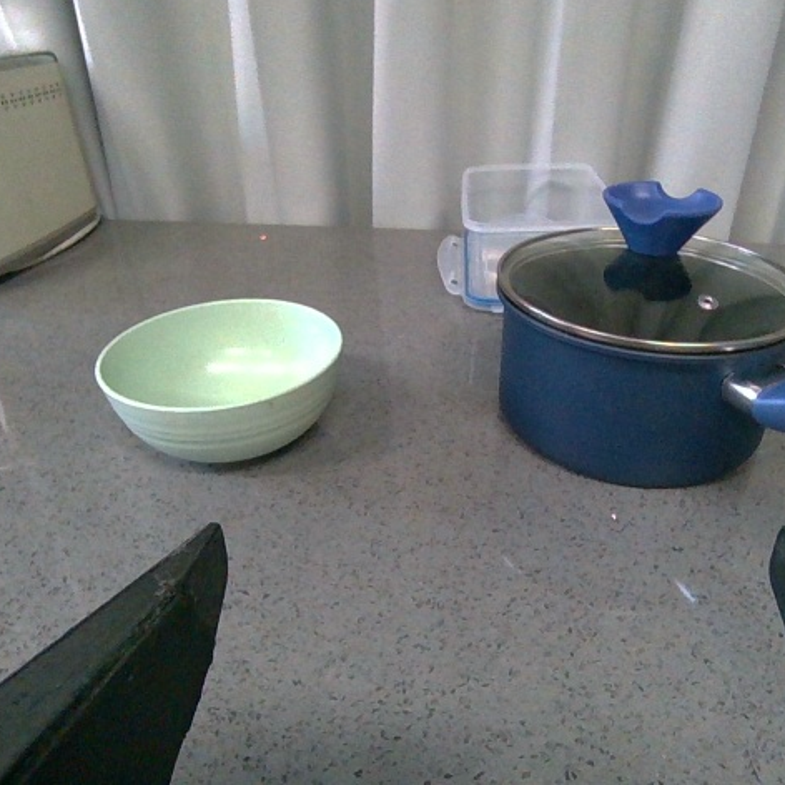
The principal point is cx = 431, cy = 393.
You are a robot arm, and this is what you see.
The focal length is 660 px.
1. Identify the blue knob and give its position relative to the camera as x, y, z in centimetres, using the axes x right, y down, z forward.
(11.3, -8.5, 33.0)
